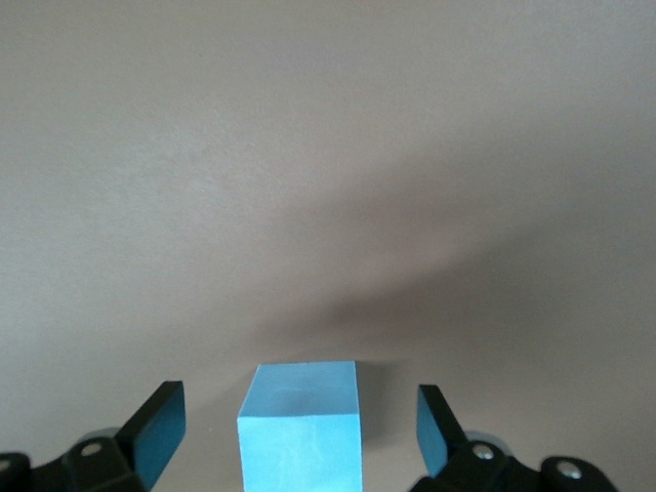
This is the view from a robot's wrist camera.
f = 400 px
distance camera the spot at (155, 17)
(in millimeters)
220 mm

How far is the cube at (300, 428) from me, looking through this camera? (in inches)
7.5 in

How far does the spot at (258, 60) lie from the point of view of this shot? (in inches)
8.8 in

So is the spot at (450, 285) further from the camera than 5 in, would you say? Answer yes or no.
Yes

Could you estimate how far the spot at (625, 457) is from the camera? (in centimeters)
26.0 cm

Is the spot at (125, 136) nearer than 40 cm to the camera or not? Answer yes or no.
Yes

